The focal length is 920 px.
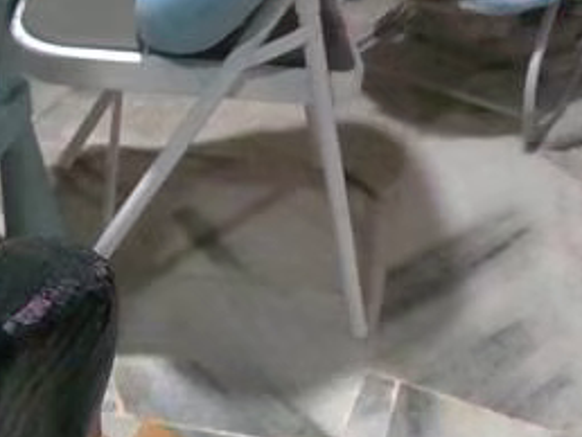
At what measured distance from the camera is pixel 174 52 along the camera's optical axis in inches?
35.92

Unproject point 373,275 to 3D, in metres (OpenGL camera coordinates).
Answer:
(0.118, -0.082, -1.291)

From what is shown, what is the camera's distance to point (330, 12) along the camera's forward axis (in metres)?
0.98

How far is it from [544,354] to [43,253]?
1.18m

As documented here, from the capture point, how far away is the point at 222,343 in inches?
45.78

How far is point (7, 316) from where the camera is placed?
0.258ft

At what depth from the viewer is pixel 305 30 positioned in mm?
915

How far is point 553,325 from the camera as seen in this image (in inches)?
49.01

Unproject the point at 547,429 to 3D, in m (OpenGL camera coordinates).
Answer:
(0.314, -0.259, -1.096)

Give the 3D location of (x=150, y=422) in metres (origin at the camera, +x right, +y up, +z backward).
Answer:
(-0.147, -0.214, -0.957)

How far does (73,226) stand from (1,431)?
128.0cm

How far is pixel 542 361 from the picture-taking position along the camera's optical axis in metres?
1.19

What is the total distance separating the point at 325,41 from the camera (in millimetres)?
974

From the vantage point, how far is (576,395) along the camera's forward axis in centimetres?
114.4
